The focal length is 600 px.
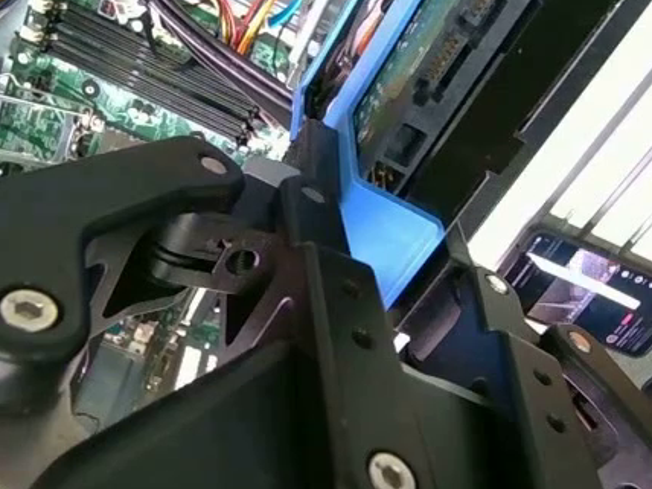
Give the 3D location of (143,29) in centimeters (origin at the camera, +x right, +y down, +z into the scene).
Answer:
(-11.0, -13.0, 35.8)

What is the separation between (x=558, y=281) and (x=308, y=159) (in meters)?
0.393

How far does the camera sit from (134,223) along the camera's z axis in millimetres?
88

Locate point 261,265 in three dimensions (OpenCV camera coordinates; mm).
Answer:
(-12, 4, 109)

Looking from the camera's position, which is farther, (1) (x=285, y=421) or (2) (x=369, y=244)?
(2) (x=369, y=244)

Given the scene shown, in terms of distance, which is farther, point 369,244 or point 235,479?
point 369,244

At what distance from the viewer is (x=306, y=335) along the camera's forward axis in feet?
0.269

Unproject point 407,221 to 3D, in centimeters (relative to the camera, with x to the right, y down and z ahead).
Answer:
(1.7, -0.5, 12.8)

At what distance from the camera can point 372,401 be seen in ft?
0.241

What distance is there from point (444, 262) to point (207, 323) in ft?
1.254

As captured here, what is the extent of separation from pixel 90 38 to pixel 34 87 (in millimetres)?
49

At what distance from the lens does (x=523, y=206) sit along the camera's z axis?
45.4cm

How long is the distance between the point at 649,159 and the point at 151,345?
0.397 meters

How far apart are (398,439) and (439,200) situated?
7.2 cm

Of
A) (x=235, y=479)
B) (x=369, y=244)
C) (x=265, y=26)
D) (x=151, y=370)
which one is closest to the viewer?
(x=235, y=479)

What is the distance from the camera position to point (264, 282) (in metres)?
0.111

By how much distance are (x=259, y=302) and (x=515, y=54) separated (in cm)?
7.0

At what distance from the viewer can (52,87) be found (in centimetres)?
38.7

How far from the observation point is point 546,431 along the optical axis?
83 mm

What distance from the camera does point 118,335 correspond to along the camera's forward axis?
1.508 feet

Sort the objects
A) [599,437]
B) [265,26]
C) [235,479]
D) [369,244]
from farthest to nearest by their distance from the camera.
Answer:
[265,26] → [369,244] → [599,437] → [235,479]

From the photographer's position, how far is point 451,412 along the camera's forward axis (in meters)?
0.089

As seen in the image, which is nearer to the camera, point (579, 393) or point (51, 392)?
point (51, 392)
